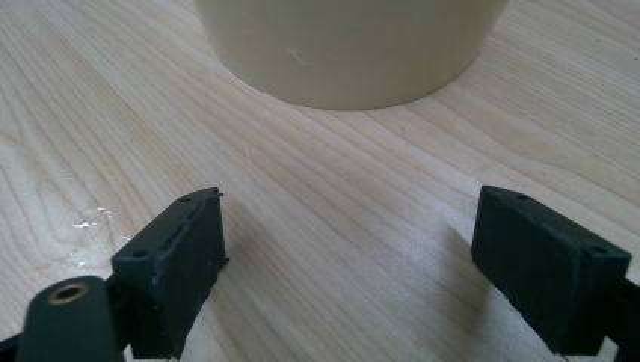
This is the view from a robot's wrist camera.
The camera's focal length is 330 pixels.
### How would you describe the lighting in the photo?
Fairly soft, with faint shadows.

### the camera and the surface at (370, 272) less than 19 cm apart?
Yes

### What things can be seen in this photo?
Two black gripper jaws and the lower part of a smooth, beige, round-sided object on a light wood-grain surface.

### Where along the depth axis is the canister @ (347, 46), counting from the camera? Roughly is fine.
10 cm

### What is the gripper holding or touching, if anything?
Nothing; its jaws are open and empty.

